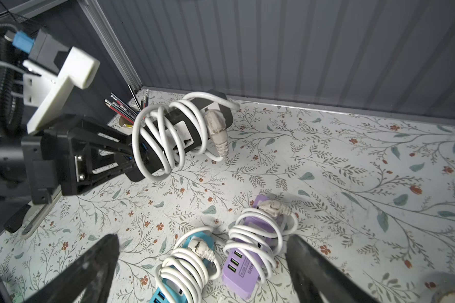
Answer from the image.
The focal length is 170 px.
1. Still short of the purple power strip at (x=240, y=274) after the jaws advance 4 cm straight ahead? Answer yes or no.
yes
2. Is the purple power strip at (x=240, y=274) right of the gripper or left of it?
right
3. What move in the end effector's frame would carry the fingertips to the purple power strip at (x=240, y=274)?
right 5.4 cm, then down 18.4 cm, then forward 8.7 cm
